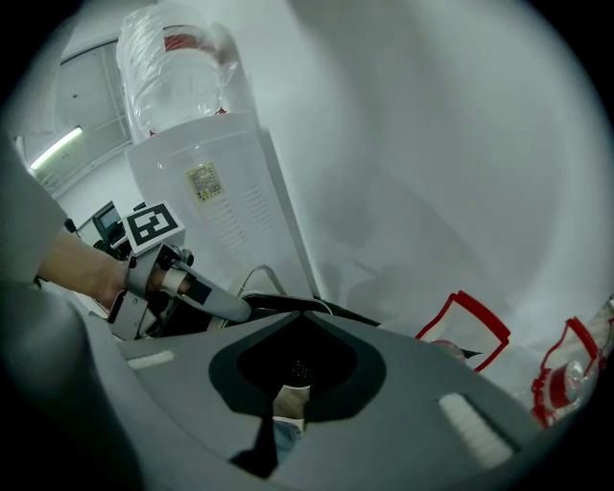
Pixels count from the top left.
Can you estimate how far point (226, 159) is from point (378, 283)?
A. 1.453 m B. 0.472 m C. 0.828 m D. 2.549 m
B.
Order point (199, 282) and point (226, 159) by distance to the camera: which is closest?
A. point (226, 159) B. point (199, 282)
B.
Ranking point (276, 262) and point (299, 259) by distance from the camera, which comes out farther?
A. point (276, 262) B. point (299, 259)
B.
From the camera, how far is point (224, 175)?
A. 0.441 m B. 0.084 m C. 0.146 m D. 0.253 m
D.
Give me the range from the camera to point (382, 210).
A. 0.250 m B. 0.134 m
A.
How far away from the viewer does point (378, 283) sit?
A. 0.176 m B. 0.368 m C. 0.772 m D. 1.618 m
B.
